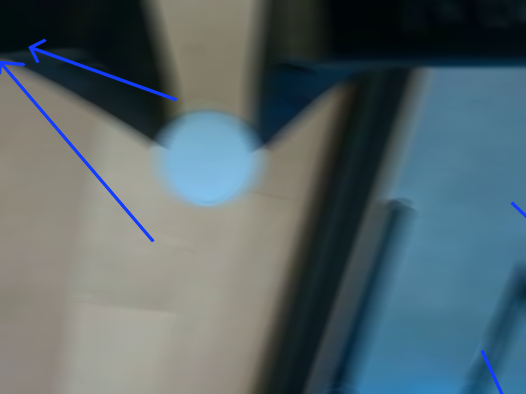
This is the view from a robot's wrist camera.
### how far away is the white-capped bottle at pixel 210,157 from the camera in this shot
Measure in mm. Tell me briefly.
Somewhere near 95 mm.

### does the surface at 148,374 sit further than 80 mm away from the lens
yep

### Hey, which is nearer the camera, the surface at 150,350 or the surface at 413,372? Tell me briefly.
The surface at 150,350 is closest.

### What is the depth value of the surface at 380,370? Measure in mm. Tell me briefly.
Somewhere near 1286 mm.

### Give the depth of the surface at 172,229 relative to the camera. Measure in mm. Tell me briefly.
158 mm, roughly.

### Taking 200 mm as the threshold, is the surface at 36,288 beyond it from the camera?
nope

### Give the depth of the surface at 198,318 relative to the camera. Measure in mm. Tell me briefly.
172 mm, roughly.

